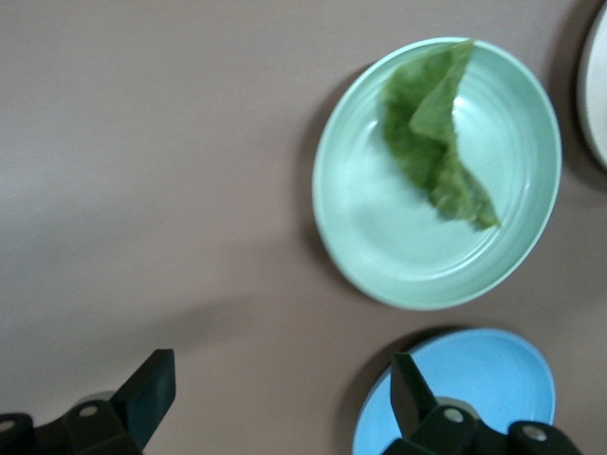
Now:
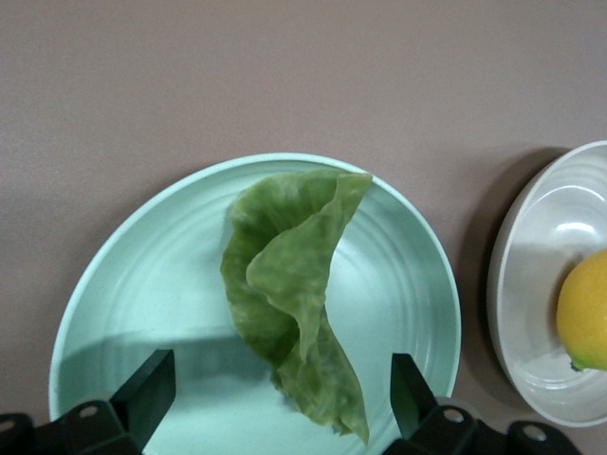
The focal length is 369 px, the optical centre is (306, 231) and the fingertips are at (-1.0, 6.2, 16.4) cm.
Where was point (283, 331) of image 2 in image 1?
[430, 167]
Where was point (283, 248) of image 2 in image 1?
[426, 108]
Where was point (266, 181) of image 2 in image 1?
[398, 69]
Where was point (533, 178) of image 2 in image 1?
out of view
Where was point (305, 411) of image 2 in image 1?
[457, 214]
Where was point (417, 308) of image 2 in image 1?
[521, 132]
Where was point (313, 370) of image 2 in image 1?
[456, 186]
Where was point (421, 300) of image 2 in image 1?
[523, 124]
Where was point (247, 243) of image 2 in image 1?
[395, 115]
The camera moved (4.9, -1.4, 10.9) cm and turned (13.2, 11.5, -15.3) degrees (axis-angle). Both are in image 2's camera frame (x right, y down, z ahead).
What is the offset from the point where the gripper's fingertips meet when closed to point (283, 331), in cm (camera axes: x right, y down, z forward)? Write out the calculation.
In image 1: (430, 167)
Lens distortion: small
Corrected for the turn = (430, 167) rotated by (-13.2, -11.5, 15.3) degrees = (353, 277)
Disparity in x = 353 - 283 = 70 px
Pixels from centre = 353 - 306 = 47 px
Depth = (focal length · move right - pixels from centre · move ahead) / disparity = (369 · 4.9 - 47 · 10.9) / 70 = (1808.1 - 512.3) / 70 = 1295.8 / 70 = 18.5 cm
Right of the camera = (x - centre x) · depth / focal length = (283 - 306) · 18.5 / 369 = -1.2 cm
Down from the camera = (y - centre y) · depth / focal length = (331 - 231) · 18.5 / 369 = 5.0 cm
Offset = (right, down, depth) - fingertips = (-1.2, 5.0, 18.5) - (-1.0, 6.2, 16.4) = (-0.2, -1.2, 2.1) cm
If I closed now, would that point be between the fingertips? no
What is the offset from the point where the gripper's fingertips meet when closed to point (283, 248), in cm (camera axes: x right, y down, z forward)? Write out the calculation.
In image 1: (426, 108)
Lens distortion: small
Corrected for the turn = (426, 108) rotated by (-13.2, -11.5, 15.3) degrees = (360, 223)
Disparity in x = 360 - 283 = 77 px
Pixels from centre = 360 - 306 = 54 px
Depth = (focal length · move right - pixels from centre · move ahead) / disparity = (369 · 4.9 - 54 · 10.9) / 77 = (1808.1 - 588.6) / 77 = 1219.5 / 77 = 15.8 cm
Right of the camera = (x - centre x) · depth / focal length = (283 - 306) · 15.8 / 369 = -1.0 cm
Down from the camera = (y - centre y) · depth / focal length = (248 - 231) · 15.8 / 369 = 0.7 cm
Offset = (right, down, depth) - fingertips = (-1.0, 0.7, 15.8) - (-1.0, 6.2, 16.4) = (0.0, -5.5, -0.6) cm
If I closed now, would that point be between the fingertips? no
